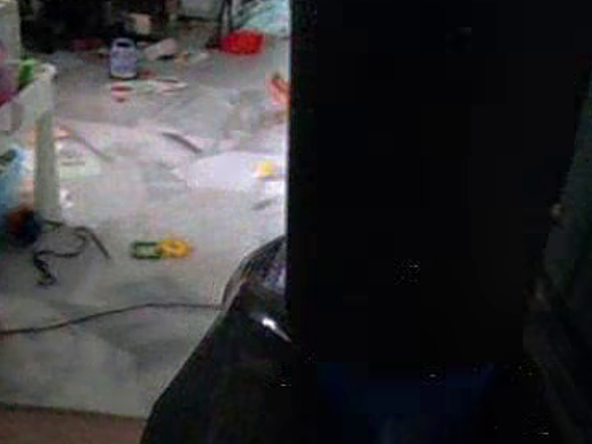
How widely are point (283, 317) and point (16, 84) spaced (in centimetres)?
142.7

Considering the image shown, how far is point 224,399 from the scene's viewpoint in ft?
0.200

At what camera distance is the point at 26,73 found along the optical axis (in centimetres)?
144.7

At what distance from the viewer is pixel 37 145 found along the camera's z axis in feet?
5.184

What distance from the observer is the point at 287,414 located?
6.2 centimetres

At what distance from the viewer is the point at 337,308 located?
0.215 feet

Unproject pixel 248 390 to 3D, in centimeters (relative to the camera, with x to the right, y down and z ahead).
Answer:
(-0.4, 1.6, 6.2)

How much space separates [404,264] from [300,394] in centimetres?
1.7

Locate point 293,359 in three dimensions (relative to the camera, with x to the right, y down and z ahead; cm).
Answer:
(0.0, 1.4, 6.6)

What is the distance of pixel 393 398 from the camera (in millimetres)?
68

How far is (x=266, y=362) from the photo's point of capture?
0.064 metres

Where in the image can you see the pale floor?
(148, 193)

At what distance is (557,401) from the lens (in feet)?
0.205
